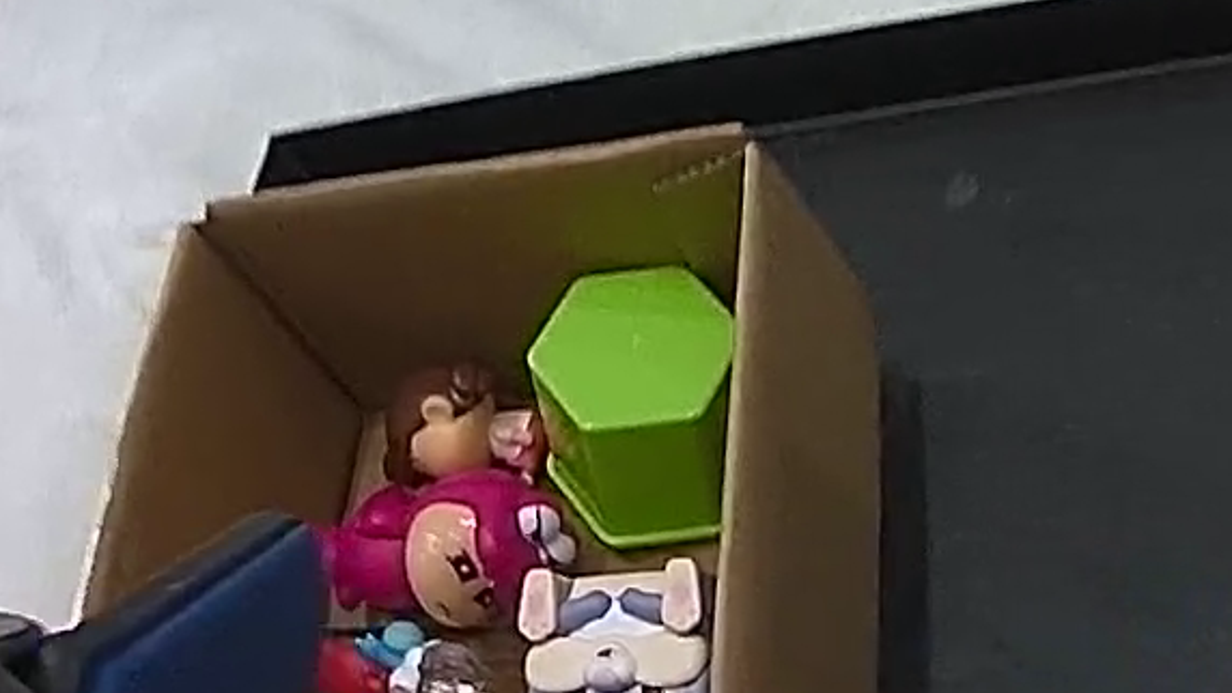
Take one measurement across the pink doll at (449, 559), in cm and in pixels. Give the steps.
Actual span ~ 3.5 cm
Edges: (435, 483), (462, 629)
Span in the image = sqrt((462 - 435)**2 + (629 - 483)**2) = 148 px
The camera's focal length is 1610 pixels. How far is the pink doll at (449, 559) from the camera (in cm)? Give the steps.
Depth = focal length * actual span / span in the image = 1610 * 3.5 / 148 = 38.1 cm
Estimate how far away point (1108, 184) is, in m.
0.419
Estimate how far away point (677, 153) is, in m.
0.344
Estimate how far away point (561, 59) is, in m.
0.521
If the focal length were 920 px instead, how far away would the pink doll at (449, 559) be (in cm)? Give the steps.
Depth = focal length * actual span / span in the image = 920 * 3.5 / 148 = 21.8 cm
